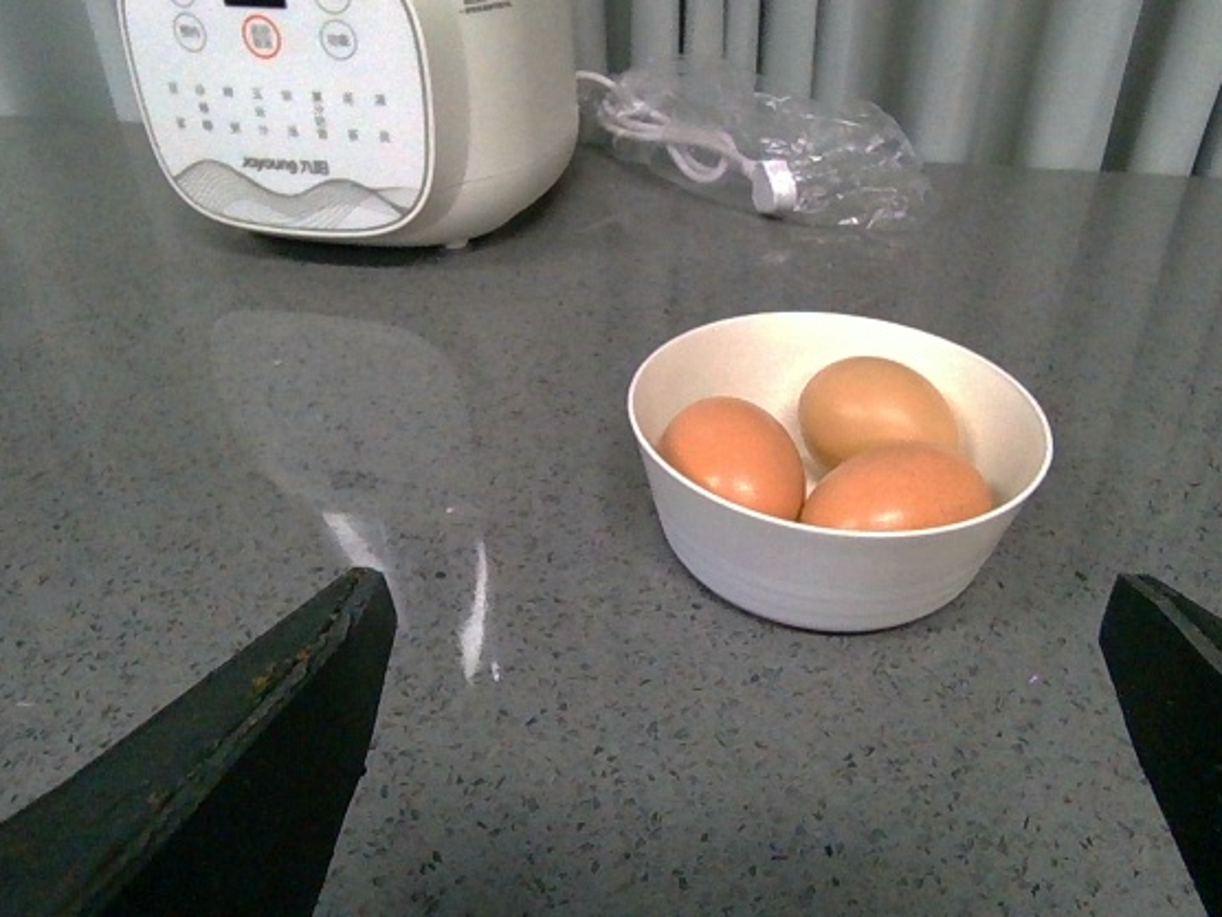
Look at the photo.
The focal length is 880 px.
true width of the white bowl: 4.1 inches
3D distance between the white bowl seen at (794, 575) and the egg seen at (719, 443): 1.8 inches
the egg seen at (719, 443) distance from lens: 9.7 inches
